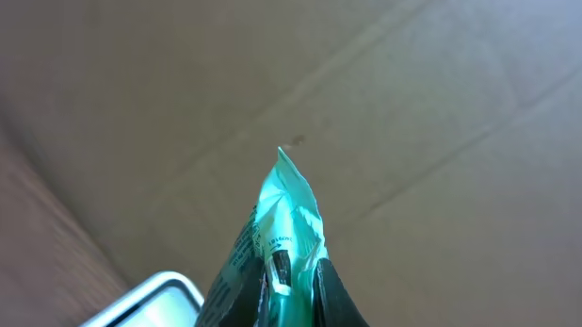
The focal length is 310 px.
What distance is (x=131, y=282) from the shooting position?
327mm

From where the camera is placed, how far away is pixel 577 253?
0.962 feet

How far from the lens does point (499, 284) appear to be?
0.302 m

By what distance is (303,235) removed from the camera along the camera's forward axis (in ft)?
0.298

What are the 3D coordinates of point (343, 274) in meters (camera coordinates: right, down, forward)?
(0.054, 0.114, 0.312)

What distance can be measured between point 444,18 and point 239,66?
0.644ft

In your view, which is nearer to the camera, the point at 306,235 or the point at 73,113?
the point at 306,235

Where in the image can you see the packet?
(290,212)

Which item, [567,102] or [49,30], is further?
[49,30]

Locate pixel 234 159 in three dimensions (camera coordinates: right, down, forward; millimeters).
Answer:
(-56, -4, 309)

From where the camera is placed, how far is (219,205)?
31.5cm

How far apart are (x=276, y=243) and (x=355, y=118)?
22.9cm

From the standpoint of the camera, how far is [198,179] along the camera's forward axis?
0.313 m

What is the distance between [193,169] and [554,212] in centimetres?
35.7

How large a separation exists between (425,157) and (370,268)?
0.404 ft

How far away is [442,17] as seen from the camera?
0.913 ft

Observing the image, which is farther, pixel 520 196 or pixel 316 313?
pixel 520 196

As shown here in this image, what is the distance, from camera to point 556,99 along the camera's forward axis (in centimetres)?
27.8
